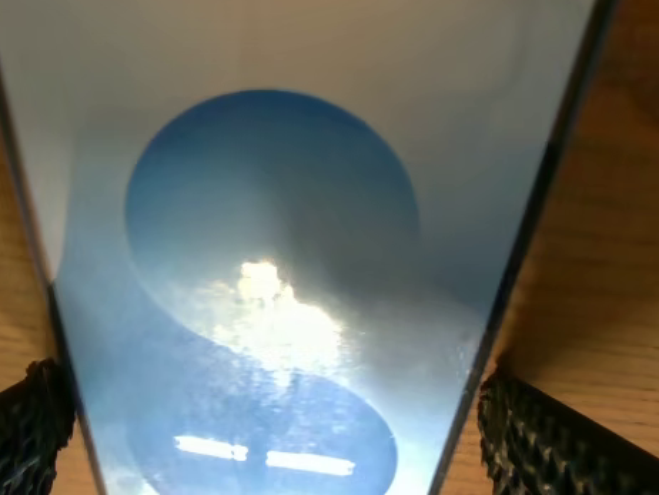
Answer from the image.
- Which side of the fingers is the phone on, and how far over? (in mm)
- The side-to-side move that centers the gripper on the phone is 2 millimetres to the right.
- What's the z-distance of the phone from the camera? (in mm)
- Seen from the camera, the phone lies at a depth of 67 millimetres.
